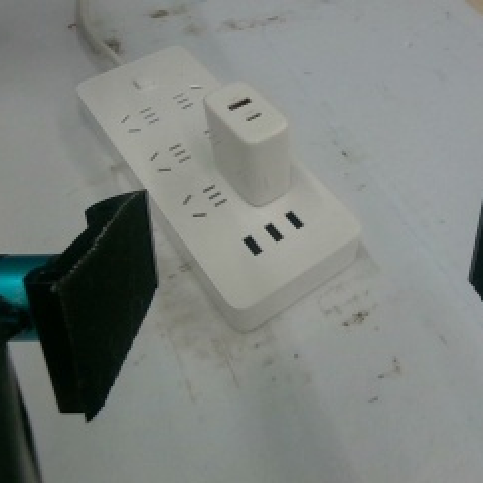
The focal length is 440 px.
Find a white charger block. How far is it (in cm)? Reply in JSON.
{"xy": [248, 125], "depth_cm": 21.3}
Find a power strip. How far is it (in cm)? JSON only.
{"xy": [266, 250], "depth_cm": 23.1}
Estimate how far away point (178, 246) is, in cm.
25.3
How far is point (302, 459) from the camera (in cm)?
20.3
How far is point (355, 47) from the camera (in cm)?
38.2
